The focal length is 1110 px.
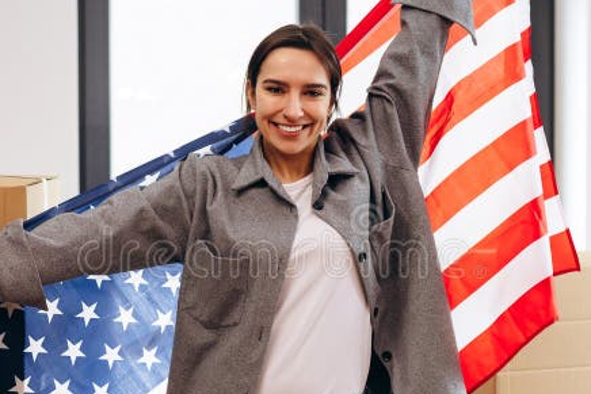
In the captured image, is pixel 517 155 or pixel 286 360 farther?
pixel 517 155

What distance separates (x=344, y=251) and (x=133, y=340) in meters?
0.54

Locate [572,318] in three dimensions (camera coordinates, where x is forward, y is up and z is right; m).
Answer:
(2.29, -0.25, 0.57)

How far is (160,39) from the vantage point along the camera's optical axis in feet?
10.9

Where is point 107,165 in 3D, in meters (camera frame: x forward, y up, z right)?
(3.26, 0.09, -0.55)

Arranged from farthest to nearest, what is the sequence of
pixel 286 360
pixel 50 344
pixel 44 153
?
pixel 44 153, pixel 50 344, pixel 286 360

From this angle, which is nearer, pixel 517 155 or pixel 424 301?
pixel 424 301

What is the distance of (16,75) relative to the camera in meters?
3.06

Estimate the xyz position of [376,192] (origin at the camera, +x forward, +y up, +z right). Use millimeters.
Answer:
(1808, 6, 131)

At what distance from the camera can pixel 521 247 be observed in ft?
6.92

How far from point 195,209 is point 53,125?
142 cm

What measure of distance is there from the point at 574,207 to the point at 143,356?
1.76 meters

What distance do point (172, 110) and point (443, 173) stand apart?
1.37m

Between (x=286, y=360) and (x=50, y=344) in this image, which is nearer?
(x=286, y=360)

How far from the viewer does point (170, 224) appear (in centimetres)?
177

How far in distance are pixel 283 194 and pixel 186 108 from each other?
1.65m

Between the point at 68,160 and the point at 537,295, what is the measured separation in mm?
1501

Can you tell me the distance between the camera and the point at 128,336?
2066 mm

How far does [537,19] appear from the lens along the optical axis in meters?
3.48

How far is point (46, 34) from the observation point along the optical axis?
3.07 meters

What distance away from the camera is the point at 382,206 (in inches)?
71.8

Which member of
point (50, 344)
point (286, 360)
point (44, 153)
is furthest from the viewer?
point (44, 153)

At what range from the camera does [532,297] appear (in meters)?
2.08
